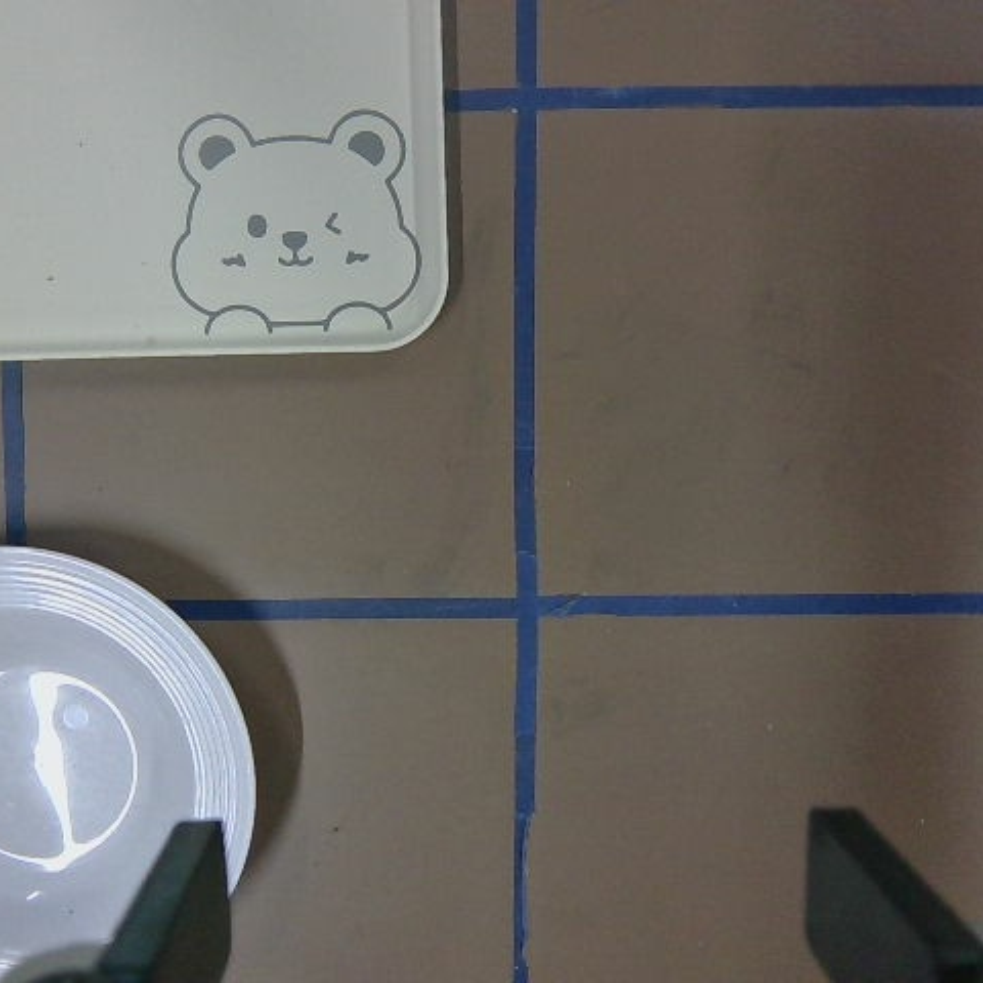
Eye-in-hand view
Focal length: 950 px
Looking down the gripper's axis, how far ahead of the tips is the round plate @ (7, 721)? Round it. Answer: around 0.29 m
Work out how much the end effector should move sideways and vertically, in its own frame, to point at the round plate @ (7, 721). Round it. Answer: left 0.22 m; down 0.09 m
